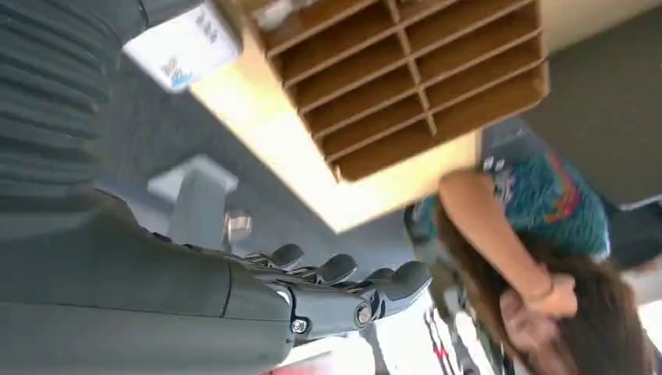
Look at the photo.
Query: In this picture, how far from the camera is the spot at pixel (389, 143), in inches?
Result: The depth is 12.6 in.
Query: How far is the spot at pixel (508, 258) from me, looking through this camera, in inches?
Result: 23.0 in.
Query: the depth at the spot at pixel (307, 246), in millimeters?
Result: Estimated at 2584 mm.
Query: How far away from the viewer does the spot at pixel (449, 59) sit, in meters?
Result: I'd estimate 0.278 m.
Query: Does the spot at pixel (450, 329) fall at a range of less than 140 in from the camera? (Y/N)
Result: Y.
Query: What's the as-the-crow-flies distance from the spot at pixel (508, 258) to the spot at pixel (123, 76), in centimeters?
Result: Straight line: 123.4 cm.
